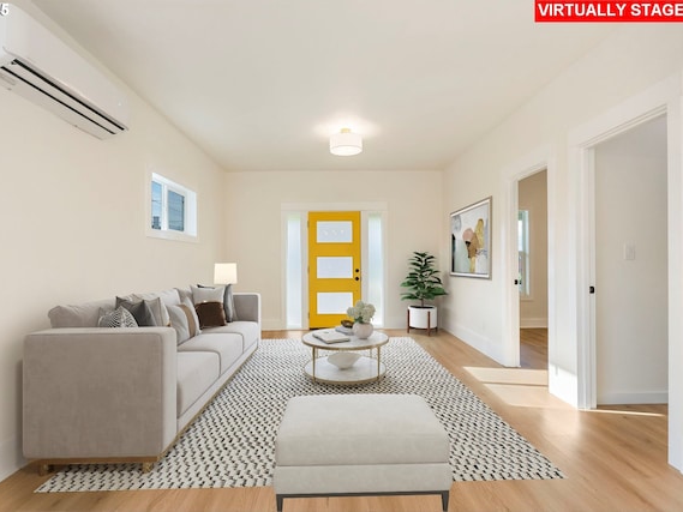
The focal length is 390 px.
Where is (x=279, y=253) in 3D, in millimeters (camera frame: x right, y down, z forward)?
(-1040, -41, 6421)

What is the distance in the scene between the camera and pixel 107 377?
202cm

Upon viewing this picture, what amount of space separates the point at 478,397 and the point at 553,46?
2.73m

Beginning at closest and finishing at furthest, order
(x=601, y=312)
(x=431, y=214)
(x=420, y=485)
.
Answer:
1. (x=420, y=485)
2. (x=601, y=312)
3. (x=431, y=214)

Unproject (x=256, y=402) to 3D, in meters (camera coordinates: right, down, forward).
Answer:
(-0.68, 1.17, 3.09)

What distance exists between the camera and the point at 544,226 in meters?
6.79

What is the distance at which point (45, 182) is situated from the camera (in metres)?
2.39

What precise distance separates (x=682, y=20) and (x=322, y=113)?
273 cm

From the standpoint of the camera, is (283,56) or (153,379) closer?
(153,379)

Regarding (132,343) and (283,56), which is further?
(283,56)

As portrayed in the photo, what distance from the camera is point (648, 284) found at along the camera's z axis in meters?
3.02

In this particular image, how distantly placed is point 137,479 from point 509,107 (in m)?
4.23

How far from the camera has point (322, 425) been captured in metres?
1.69

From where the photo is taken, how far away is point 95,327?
2258 millimetres

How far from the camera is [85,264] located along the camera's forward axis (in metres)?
2.76

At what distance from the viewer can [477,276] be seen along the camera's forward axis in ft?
16.4

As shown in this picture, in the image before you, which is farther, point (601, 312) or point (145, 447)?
point (601, 312)

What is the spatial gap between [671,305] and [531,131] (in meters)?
2.09

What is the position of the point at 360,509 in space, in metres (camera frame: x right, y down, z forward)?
(0.09, 1.17, 1.78)

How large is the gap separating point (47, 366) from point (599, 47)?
13.1 ft

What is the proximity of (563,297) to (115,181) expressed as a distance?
3.81m

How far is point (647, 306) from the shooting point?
3024mm

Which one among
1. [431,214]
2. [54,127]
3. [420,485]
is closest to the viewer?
[420,485]
